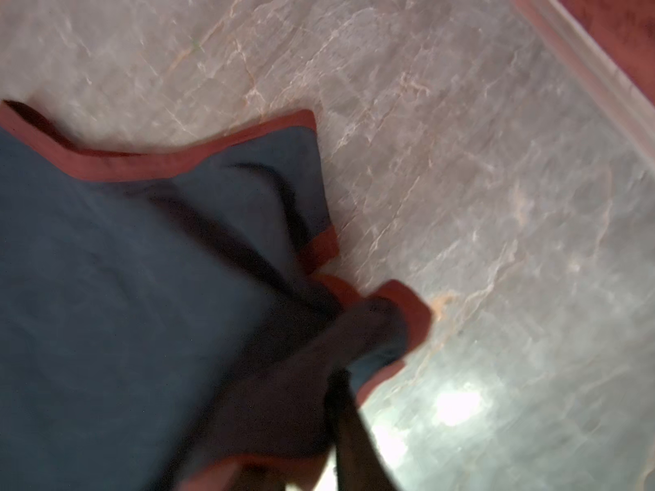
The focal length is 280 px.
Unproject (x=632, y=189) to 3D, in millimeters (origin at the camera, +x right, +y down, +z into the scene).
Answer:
(182, -32, 178)

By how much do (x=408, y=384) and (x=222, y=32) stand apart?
0.284 meters

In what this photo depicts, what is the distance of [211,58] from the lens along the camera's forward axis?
0.215 meters

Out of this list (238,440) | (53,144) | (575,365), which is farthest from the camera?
(53,144)

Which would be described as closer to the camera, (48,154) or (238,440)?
(238,440)

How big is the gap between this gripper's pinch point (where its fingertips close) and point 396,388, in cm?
11.4

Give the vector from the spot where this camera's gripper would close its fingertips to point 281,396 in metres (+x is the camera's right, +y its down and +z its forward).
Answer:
(-0.006, -0.006, -0.012)

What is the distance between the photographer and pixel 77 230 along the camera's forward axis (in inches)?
8.63

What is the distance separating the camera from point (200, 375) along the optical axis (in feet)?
0.648

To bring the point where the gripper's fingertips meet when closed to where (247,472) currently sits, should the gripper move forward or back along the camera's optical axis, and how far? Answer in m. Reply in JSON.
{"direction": "back", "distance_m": 0.036}

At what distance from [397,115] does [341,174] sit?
54 mm

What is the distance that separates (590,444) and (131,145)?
37.2 cm

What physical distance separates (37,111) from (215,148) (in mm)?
196

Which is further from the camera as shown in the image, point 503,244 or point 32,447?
point 32,447

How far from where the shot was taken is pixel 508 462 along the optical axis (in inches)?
7.06

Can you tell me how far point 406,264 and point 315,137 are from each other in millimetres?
103

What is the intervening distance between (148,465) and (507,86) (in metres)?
0.358

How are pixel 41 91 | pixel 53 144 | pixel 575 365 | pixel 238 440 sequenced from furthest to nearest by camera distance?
pixel 41 91, pixel 53 144, pixel 575 365, pixel 238 440

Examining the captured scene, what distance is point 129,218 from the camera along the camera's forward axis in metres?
0.191

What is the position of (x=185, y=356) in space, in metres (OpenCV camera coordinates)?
(-0.106, 0.078, 0.200)

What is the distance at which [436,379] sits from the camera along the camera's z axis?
0.186m

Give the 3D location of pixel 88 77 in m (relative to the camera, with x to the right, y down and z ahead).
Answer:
(-0.215, -0.141, 0.228)

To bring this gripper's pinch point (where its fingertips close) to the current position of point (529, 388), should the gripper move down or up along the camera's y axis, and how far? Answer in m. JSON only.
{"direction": "down", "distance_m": 0.034}

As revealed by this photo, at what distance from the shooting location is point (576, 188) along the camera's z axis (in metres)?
0.182

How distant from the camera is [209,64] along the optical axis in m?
0.215

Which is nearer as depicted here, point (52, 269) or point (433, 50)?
point (433, 50)

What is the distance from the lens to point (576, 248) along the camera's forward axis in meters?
0.180
